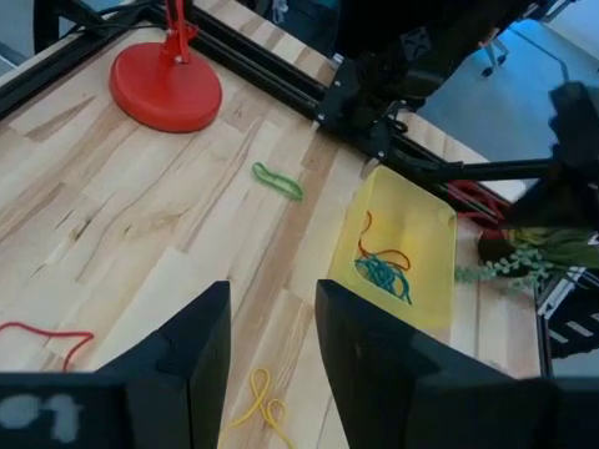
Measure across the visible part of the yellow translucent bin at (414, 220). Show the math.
Real span: about 14.5 cm
Edge pixels: (347, 216), (453, 277)
Span in the image = sqrt((453 - 347)^2 + (277 - 216)^2) = 122 px
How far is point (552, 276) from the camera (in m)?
0.58
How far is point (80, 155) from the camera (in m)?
0.45
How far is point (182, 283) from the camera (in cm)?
41.5
